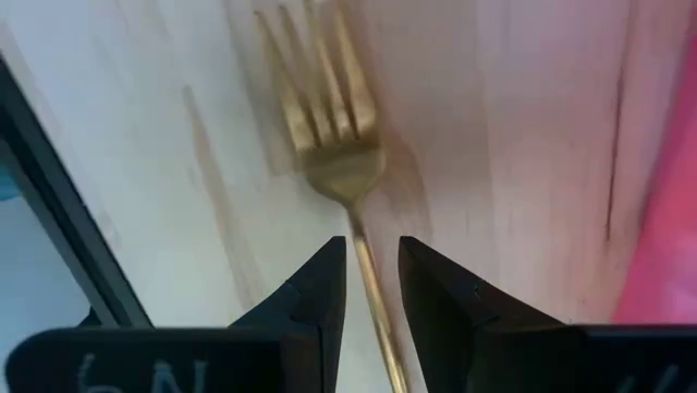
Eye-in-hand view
What's the left-right and up-down distance between where the gripper is pointing and the tines located at (315, 64)? Report lengths in centimeters. Answer in a sentence. Depth aside, aligning with the tines located at (315, 64) needs a move of 2.1 cm left and 5.6 cm up.
Where does the gold fork located at (331, 131) sit, left or right, with respect to the gripper? Answer in a sentence. The gold fork located at (331, 131) lies to the gripper's left.
To aim at the gold fork located at (331, 131), must I shift up or down in what my camera sees? Answer in a sentence. To point straight at the gold fork located at (331, 131), the robot's hand shifts in its camera picture up.
